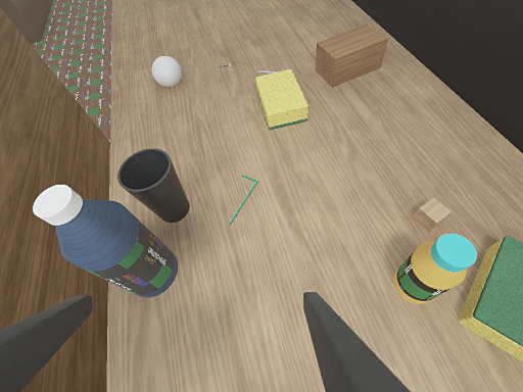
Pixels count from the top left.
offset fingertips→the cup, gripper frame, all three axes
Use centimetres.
Left by 9.1 cm, up by 2.2 cm, forward by 22.3 cm

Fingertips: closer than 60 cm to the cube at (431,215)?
Yep

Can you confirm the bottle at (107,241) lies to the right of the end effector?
Nope

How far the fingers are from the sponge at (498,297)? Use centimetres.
30.5 cm

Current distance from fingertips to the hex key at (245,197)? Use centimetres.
29.6 cm

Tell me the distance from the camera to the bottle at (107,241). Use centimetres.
24.5 cm

